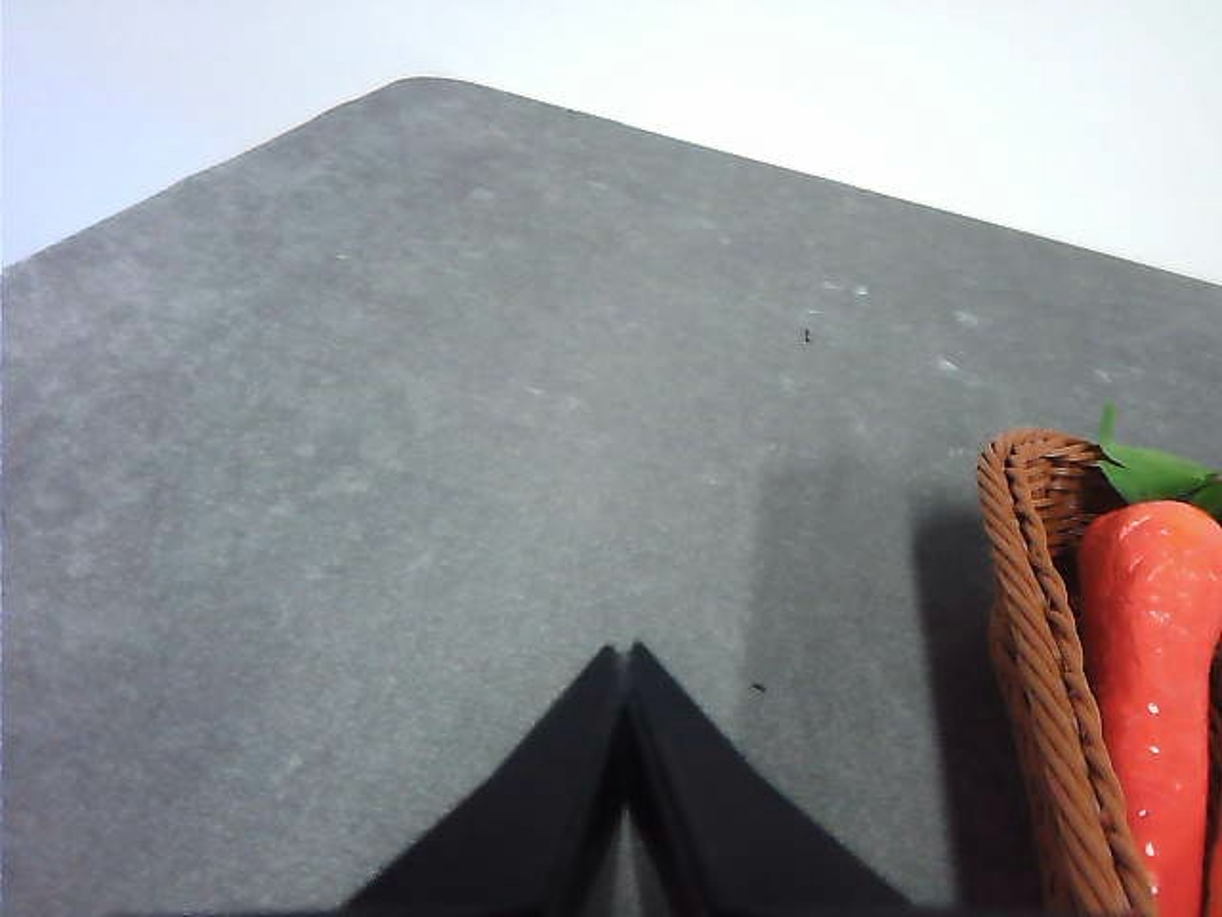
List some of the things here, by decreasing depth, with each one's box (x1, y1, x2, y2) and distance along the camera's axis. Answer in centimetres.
1. brown wicker basket: [978, 430, 1157, 917], 29.9 cm
2. red carrot: [1079, 501, 1222, 917], 25.7 cm

